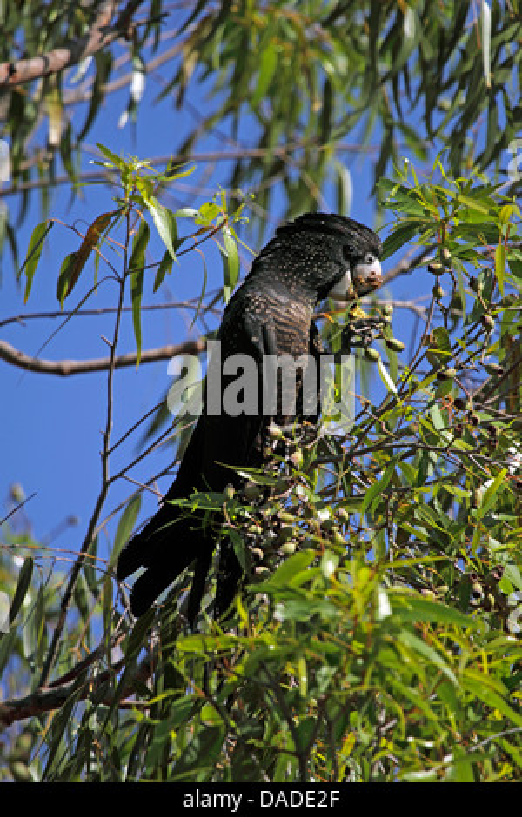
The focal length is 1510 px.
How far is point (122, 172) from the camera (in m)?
1.72
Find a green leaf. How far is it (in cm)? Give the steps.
Position in the image: (138, 278)
Opposite edges: (136, 364), (143, 219)
Size in the image = sqrt((143 - 136)^2 + (364 - 219)^2) = 145 px
Actual size ≈ 17.6 cm
Distance = focal length * actual size / size in the image = 1510 * 17.6 / 145 = 183.3 cm
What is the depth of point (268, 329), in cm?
193.3
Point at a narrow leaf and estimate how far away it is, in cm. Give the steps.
Position in the image: (35, 254)
Opposite edges: (25, 303), (44, 221)
Size in the image = sqrt((44 - 25)^2 + (303 - 221)^2) = 84 px
Actual size ≈ 10.1 cm
Distance = focal length * actual size / size in the image = 1510 * 10.1 / 84 = 181.6 cm
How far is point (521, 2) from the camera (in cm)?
243.9
